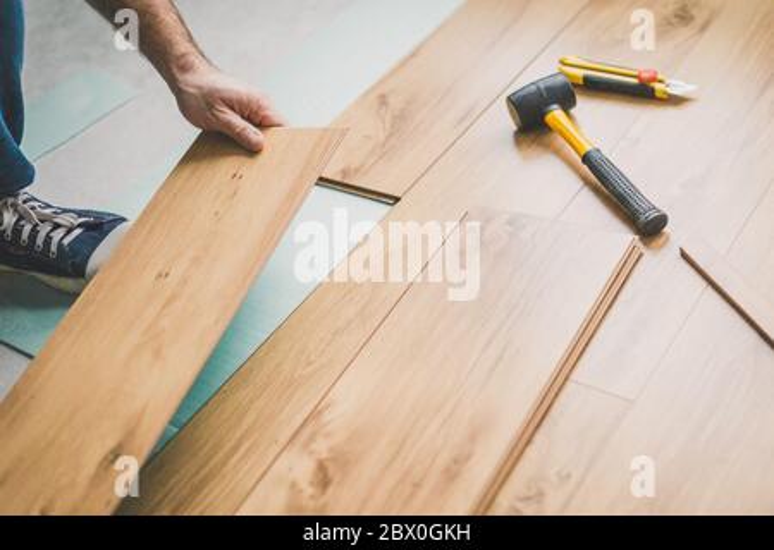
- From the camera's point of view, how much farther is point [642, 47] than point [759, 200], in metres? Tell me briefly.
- I'd say 0.27 meters.
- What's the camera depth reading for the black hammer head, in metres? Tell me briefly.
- Depth: 1.67 meters.
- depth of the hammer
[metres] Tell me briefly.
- Depth: 1.57 meters.
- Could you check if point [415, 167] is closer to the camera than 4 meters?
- yep
